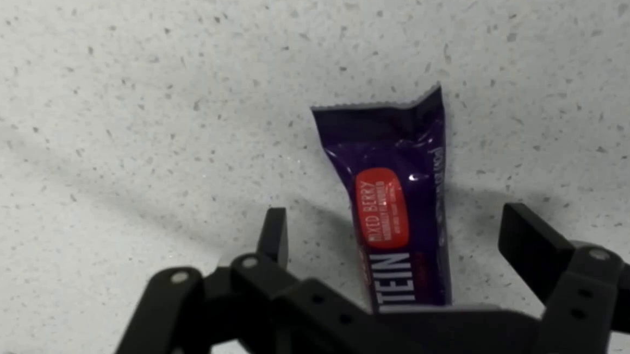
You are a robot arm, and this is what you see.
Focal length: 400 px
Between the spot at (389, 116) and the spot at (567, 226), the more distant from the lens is the spot at (567, 226).
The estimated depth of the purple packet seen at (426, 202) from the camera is 15.6 cm.
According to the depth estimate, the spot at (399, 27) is 14.2 cm from the camera.
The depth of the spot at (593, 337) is 7.4 cm.
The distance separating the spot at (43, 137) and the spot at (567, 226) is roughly 24.1 cm.
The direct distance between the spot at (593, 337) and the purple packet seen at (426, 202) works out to 8.5 cm.
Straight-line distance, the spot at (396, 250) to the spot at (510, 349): 8.6 cm.
